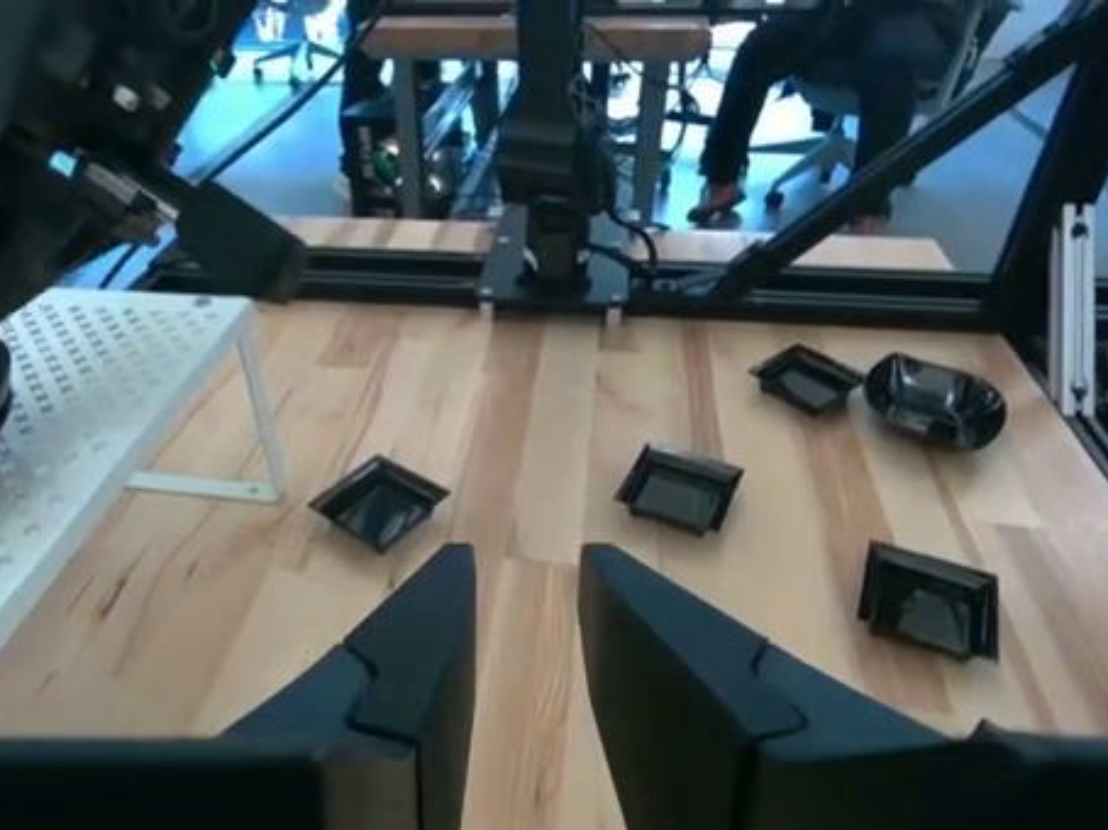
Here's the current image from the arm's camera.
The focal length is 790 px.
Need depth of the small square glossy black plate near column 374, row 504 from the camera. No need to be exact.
It's about 48 cm away.

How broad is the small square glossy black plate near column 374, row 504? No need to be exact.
Probably around 5 cm.

